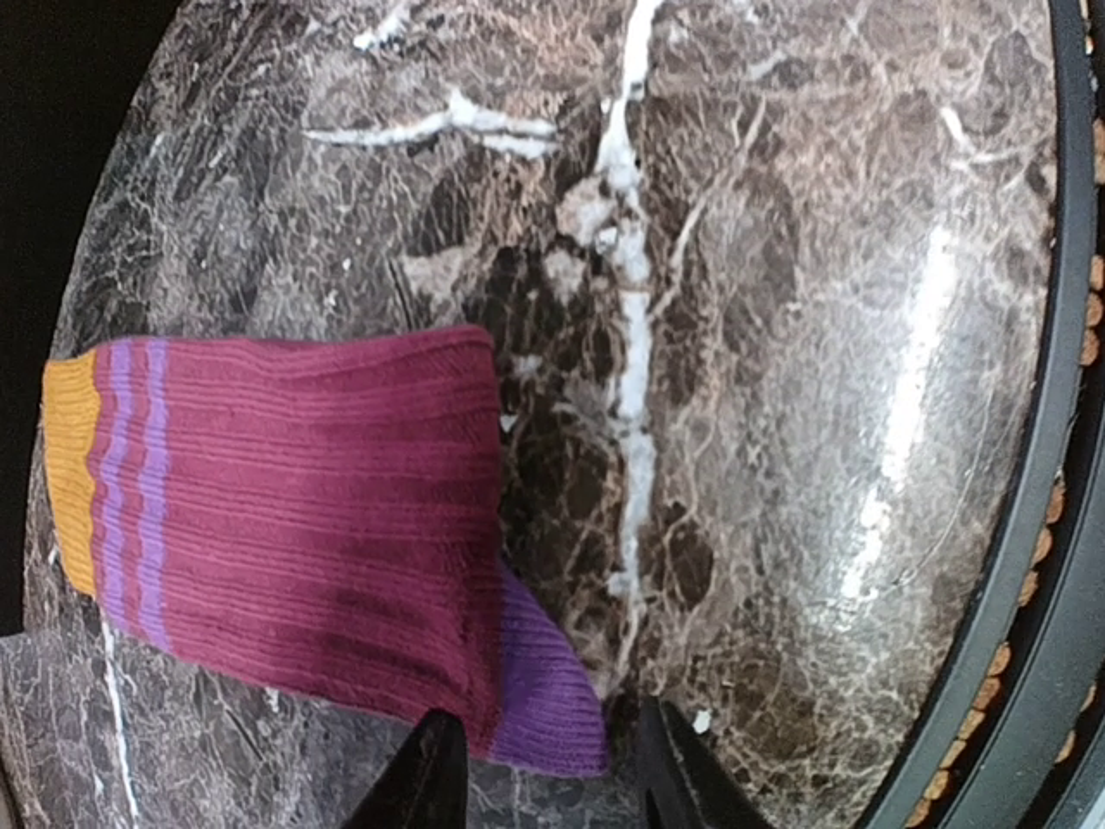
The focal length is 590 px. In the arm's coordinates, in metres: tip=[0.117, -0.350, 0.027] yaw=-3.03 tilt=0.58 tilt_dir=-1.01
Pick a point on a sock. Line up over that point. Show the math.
Sock: at (278, 508)
Going straight down, the gripper lands at: (566, 703)
Error right in the picture ≈ -0.058 m
Error up in the picture ≈ 0.036 m
Picture right, in the arm's axes = (cos(yaw), sin(yaw)) = (cos(-3.03), sin(-3.03)) = (-0.994, -0.111)
Picture up, in the arm's axes = (-sin(yaw), cos(yaw)) = (0.111, -0.994)
Move = error right × picture right + error up × picture up = -0.058 × (-0.994, -0.111) + 0.036 × (0.111, -0.994) = (0.062, -0.029) m
New position = tip + move = (0.117, -0.350) + (0.062, -0.029) = (0.179, -0.379) m
Distance to move = √(0.062² + (-0.029)²) = 0.068 m
Lined up before the move (within 0.02 m)? 0.068 ≥ 0.02, so no
